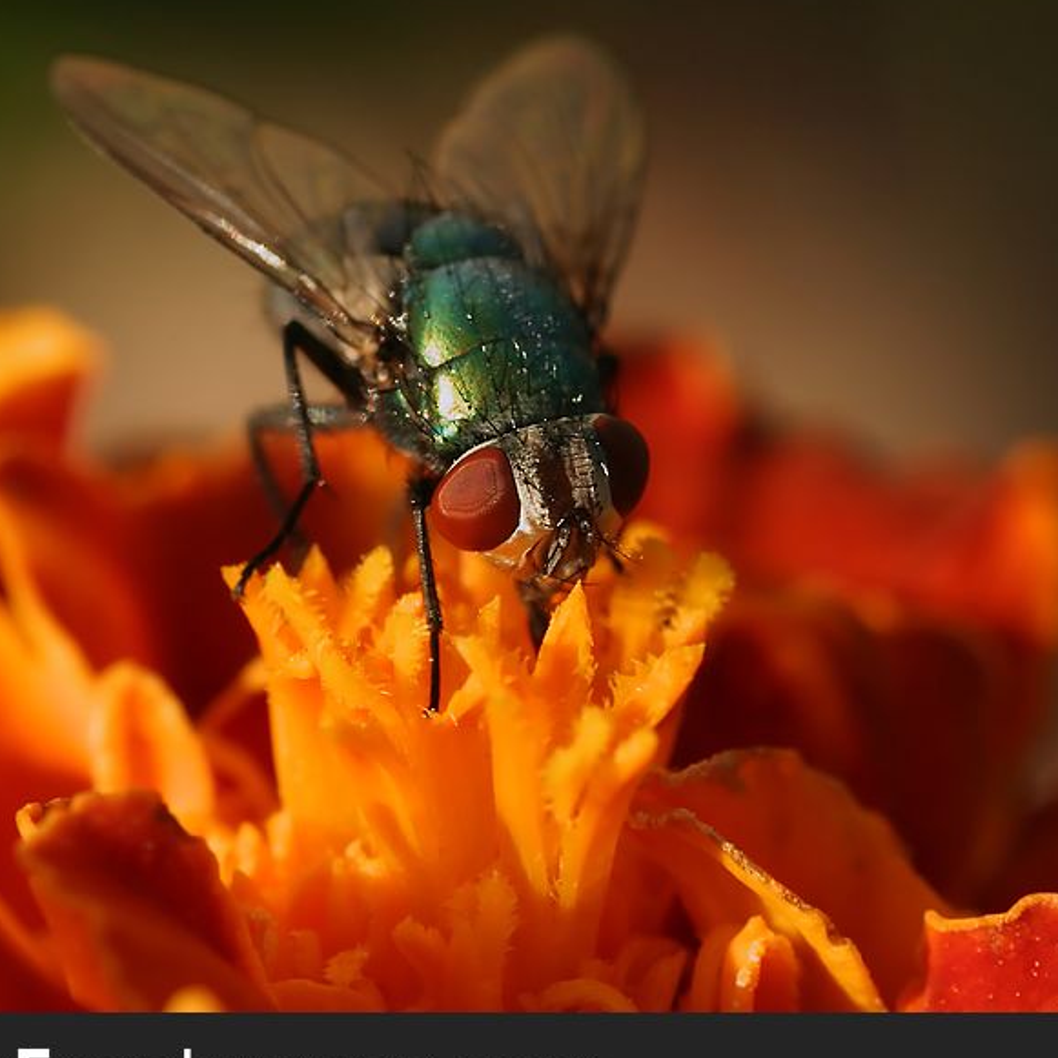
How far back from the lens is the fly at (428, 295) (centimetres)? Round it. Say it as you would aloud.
five centimetres
